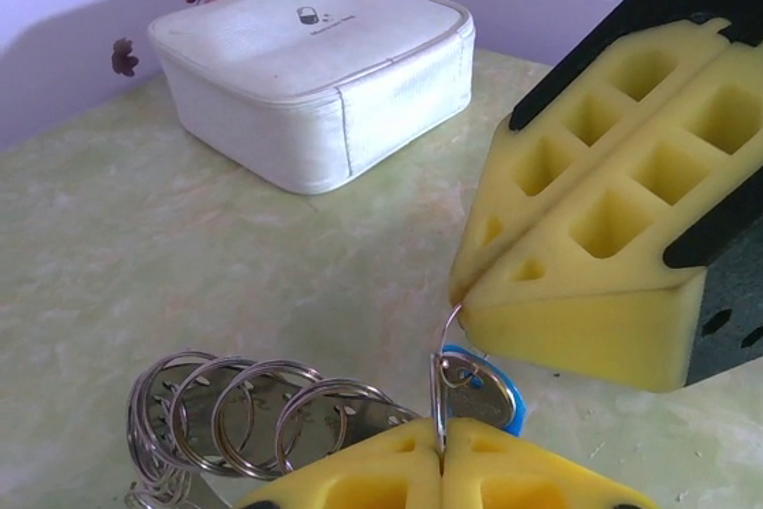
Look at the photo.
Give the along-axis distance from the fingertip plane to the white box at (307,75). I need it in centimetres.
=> 36.7
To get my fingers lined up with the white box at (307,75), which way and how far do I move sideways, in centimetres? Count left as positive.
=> 11.1
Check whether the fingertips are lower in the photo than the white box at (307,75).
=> yes
